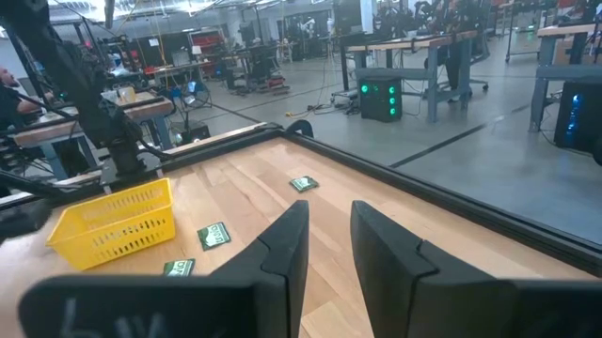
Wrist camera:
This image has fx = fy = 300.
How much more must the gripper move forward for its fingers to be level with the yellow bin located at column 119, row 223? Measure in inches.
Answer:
About 9.6 inches.
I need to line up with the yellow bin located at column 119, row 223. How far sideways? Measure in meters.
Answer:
0.246 meters to the left.
